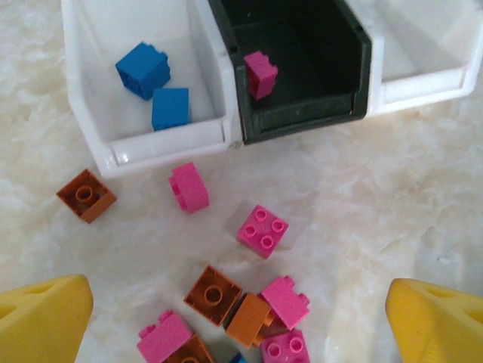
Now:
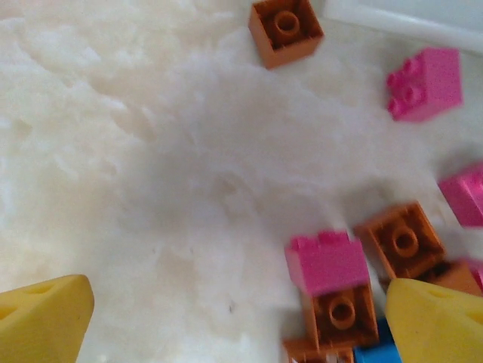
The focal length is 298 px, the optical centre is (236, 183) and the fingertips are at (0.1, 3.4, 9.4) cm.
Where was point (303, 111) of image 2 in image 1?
[126, 237]
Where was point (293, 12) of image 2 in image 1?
[87, 184]
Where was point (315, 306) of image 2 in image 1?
out of view
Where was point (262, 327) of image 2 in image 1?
out of view
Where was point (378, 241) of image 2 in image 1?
[191, 305]
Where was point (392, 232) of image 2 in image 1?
[204, 293]
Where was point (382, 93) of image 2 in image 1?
[174, 200]
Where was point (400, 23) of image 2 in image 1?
[151, 164]
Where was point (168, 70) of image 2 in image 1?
[21, 256]
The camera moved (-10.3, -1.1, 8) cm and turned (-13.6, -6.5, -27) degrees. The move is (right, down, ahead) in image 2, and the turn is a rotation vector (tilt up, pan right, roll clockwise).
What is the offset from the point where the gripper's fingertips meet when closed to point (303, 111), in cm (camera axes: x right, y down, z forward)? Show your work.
Match in image 1: (126, 237)
Lens distortion: small
With the camera's turn undone = (126, 237) rotated by (13.6, 6.5, 27) degrees = (166, 121)
Shift in x = 166 − 303 = -137 px
Pixels from centre = 166 − 236 = -70 px
Depth = (focal length × move right − pixels from centre × move ahead) ÷ shift = (298 × (-10.3) − (-70) × 8) ÷ (-137) = (-3069.4 − (-560)) ÷ (-137) = -2509.4 ÷ (-137) = 18.3 cm
Right of the camera = (x − centre x) × depth ÷ focal length = (303 − 236) × 18.3 ÷ 298 = 4.1 cm
Down from the camera = (y − centre y) × depth ÷ focal length = (111 − 183) × 18.3 ÷ 298 = -4.4 cm
Offset = (right, down, depth) − fingertips = (4.1, -4.4, 18.3) − (0.1, 3.4, 9.4) = (4.0, -7.8, 8.9) cm
If I closed now, would that point be between the fingertips? no
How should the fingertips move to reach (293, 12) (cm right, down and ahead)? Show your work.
Match in image 1: (87, 184)
Lens distortion: small
With the camera's turn undone = (87, 184) rotated by (13.6, 6.5, 27) degrees = (152, 55)
Shift in x = 152 − 293 = -141 px
Pixels from centre = 152 − 236 = -84 px
Depth = (focal length × move right − pixels from centre × move ahead) ÷ shift = (298 × (-10.3) − (-84) × 8) ÷ (-141) = (-3069.4 − (-672)) ÷ (-141) = -2397.4 ÷ (-141) = 17.0 cm
Right of the camera ≈ 3.3 cm
Down from the camera ≈ -9.9 cm
Offset = (right, down, depth) − fingertips = (3.3, -9.9, 17.0) − (0.1, 3.4, 9.4) = (3.2, -13.3, 7.6) cm
If I closed now, would that point be between the fingertips? no
